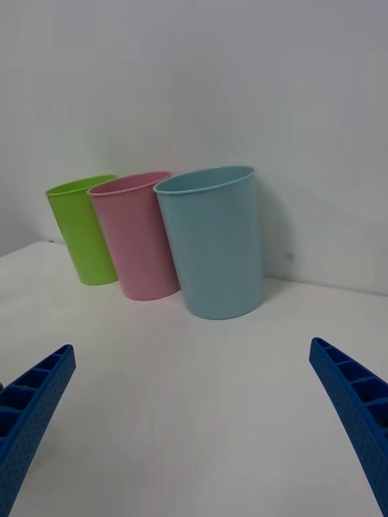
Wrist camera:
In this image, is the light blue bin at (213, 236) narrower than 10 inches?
Yes.
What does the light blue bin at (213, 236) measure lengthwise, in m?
0.265 metres.
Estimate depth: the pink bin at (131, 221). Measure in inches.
22.0 inches.
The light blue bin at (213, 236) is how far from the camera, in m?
0.465 metres.
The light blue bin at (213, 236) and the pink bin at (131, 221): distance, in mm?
169 millimetres.
